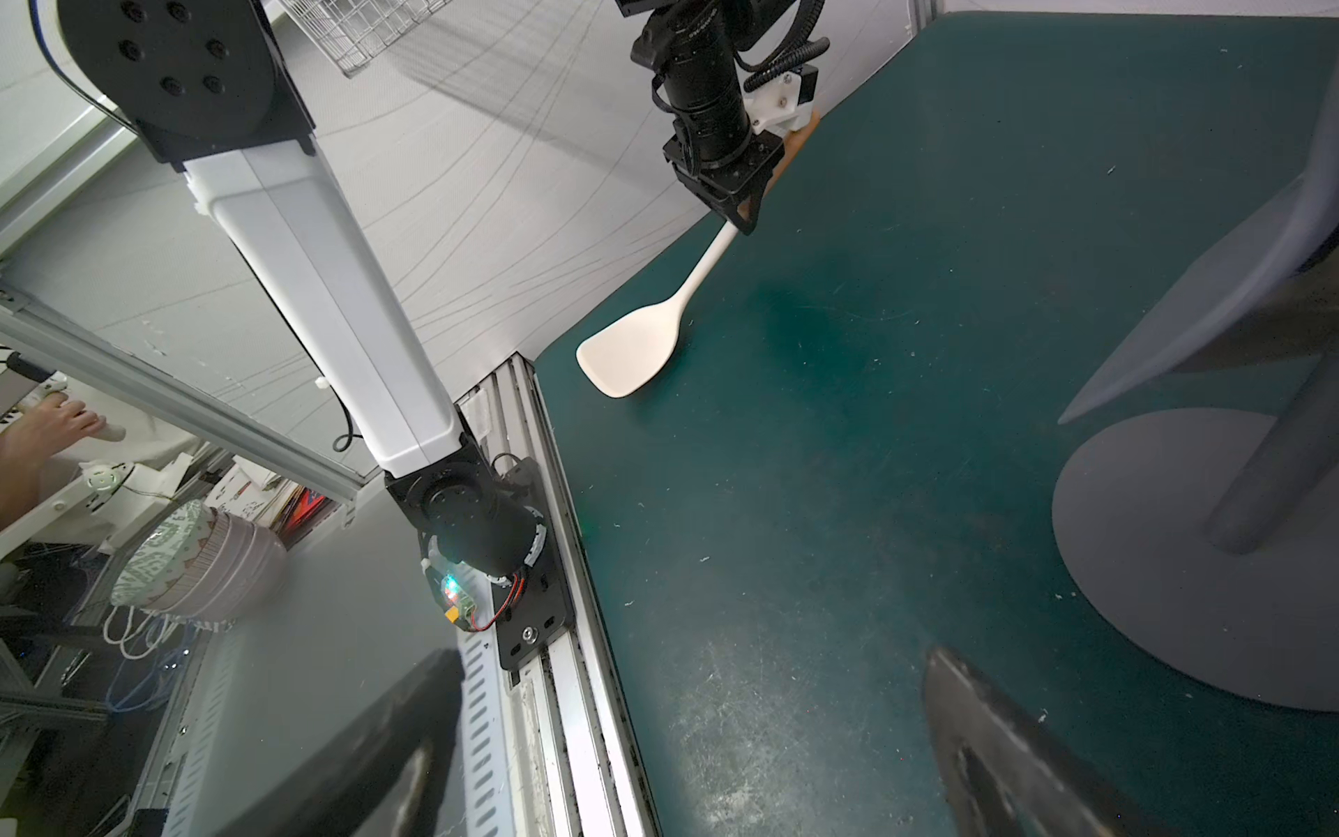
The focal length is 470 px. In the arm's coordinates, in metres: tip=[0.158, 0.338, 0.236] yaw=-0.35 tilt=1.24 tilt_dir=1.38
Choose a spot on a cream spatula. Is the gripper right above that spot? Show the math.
Cream spatula: pixel (630, 354)
Going straight down, the gripper lands at: (876, 794)
Offset right in the picture ≈ -0.164 m
Offset up in the picture ≈ 0.365 m
Picture right, in the arm's axes = (cos(yaw), sin(yaw)) = (cos(-0.35), sin(-0.35)) = (0.939, -0.343)
Picture up, in the arm's axes = (-sin(yaw), cos(yaw)) = (0.343, 0.939)
Move = offset right * picture right + offset up * picture up = -0.164 * (0.939, -0.343) + 0.365 * (0.343, 0.939) = (-0.029, 0.399) m
Target = tip + move = (0.158, 0.338) + (-0.029, 0.399) = (0.129, 0.737) m
Distance to move = sqrt((-0.029)^2 + 0.399^2) = 0.400 m
Lined up (within 0.02 m)? 0.400 >= 0.02, so no
